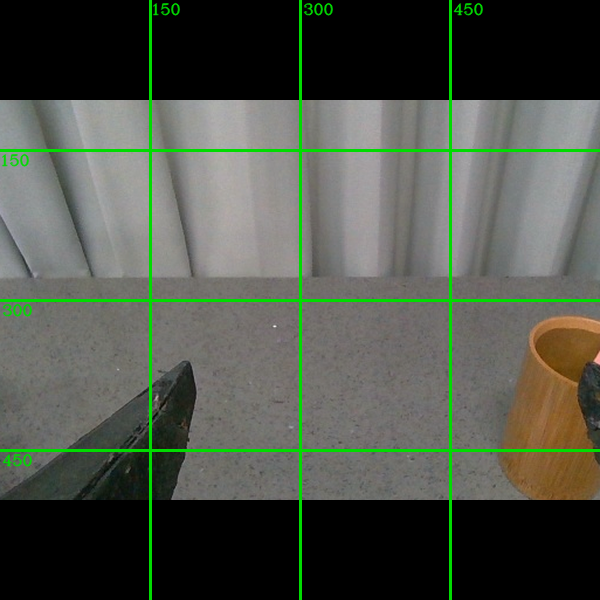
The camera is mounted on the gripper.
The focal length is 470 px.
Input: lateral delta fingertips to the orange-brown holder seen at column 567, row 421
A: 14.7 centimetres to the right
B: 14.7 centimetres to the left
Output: A
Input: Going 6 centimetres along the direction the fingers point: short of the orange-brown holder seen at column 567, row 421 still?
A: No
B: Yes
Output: B
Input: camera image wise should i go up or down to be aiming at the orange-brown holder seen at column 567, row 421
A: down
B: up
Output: A
